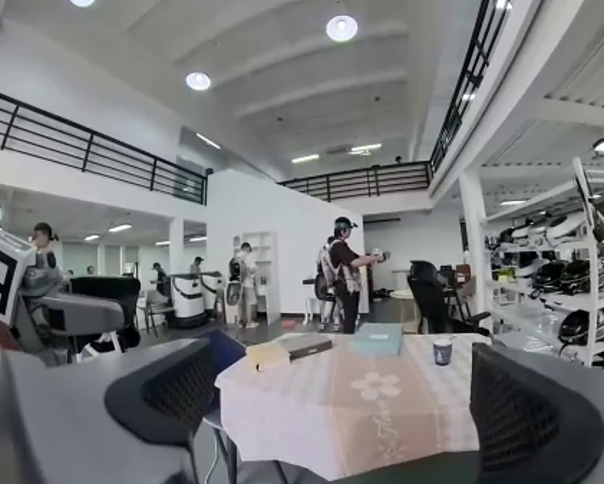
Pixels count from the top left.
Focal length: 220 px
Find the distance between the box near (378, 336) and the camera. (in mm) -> 983 mm
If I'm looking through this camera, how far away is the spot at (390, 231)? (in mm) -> 6059 mm
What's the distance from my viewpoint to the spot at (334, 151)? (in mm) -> 8440 mm
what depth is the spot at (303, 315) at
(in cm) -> 451.0 cm
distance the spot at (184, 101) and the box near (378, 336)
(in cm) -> 688.2 cm
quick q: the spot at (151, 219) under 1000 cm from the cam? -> Yes
